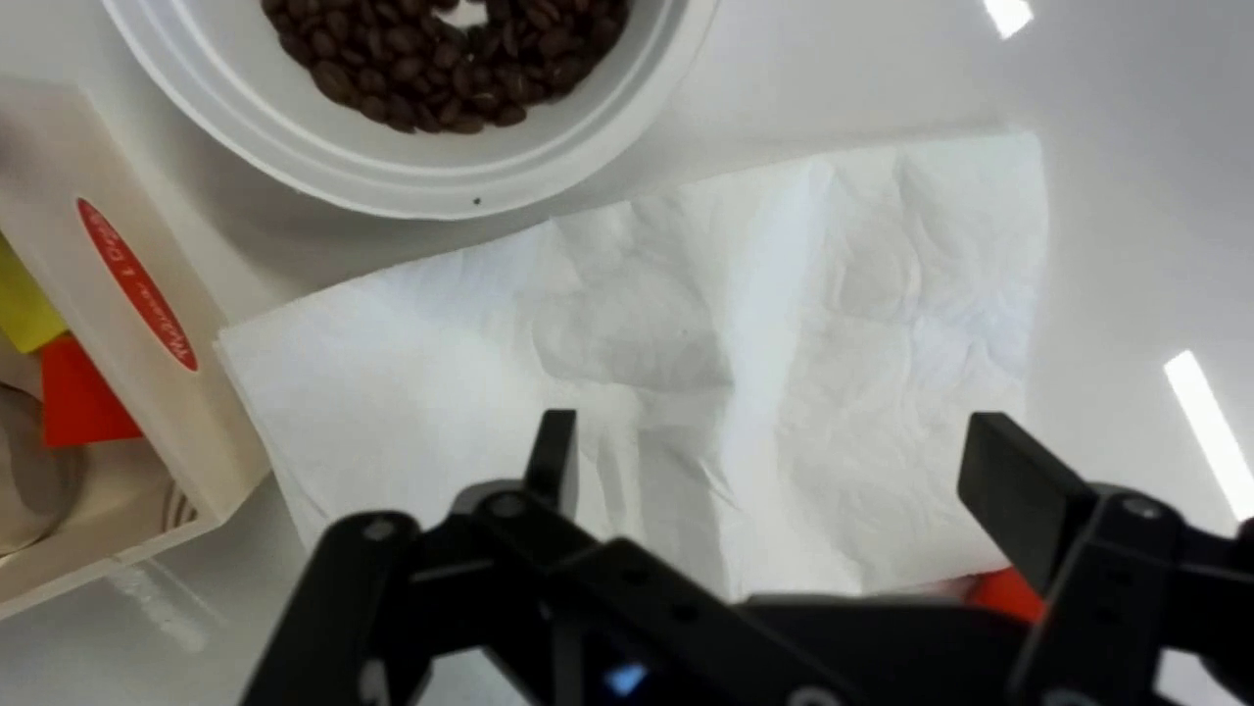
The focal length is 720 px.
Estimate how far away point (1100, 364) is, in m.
0.281
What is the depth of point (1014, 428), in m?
0.146
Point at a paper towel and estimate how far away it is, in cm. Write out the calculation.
Location: (852, 293)
Edge pixels: (267, 445), (1028, 352)
Size in pixels = sqrt((1028 - 267)^2 + (445 - 352)^2) = 767 px
Actual size ≈ 26.6 cm
Depth = focal length * actual size / size in pixels = 720 * 26.6 / 767 = 25.0 cm
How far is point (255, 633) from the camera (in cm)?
28.6
